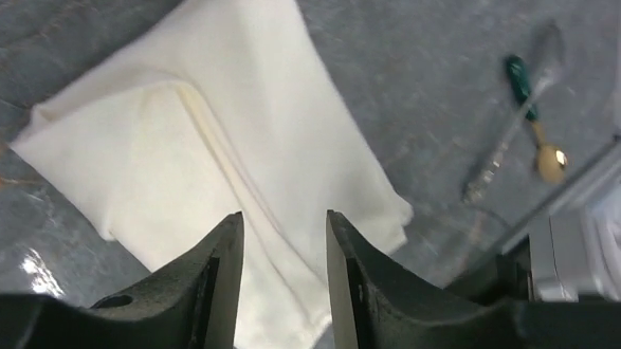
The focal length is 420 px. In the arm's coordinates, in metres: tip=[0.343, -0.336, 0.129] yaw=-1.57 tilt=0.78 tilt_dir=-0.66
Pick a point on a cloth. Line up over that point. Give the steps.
Cloth: at (217, 116)
Spot straight below the gripper: (187, 156)
Gap right in the image ≈ 0.022 m
Gap up in the image ≈ 0.020 m
Image right, in the arm's axes = (cos(yaw), sin(yaw)) = (cos(-1.57), sin(-1.57)) = (0.001, -1.000)
Image up, in the arm's axes = (-sin(yaw), cos(yaw)) = (1.000, 0.001)
Move = gap right × image right + gap up × image up = 0.022 × (0.001, -1.000) + 0.020 × (1.000, 0.001) = (0.020, -0.022) m
Target = tip + move = (0.343, -0.336) + (0.020, -0.022) = (0.363, -0.358) m
Length of the move = √(0.020² + (-0.022)²) = 0.030 m
Already lined up (within 0.02 m)? 0.030 ≥ 0.02, so no
